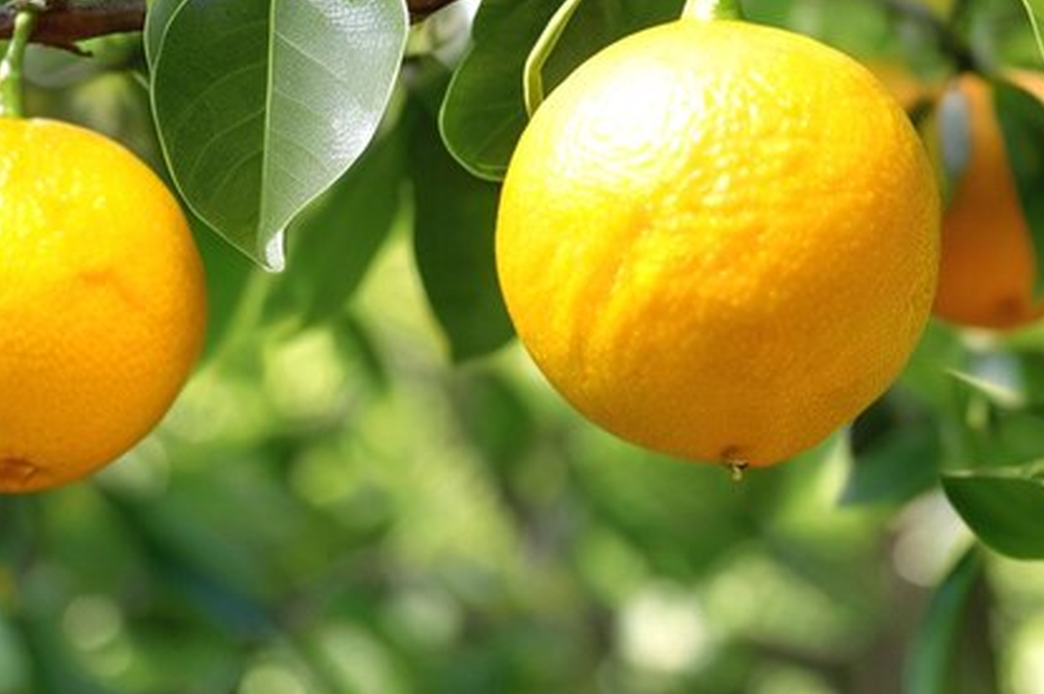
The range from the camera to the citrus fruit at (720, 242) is 46 cm.
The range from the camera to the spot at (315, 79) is 49 cm.
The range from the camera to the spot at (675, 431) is 47 cm.
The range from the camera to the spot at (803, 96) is 47 cm.
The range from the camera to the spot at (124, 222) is 51 cm.
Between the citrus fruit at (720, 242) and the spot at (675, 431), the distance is 3 cm.
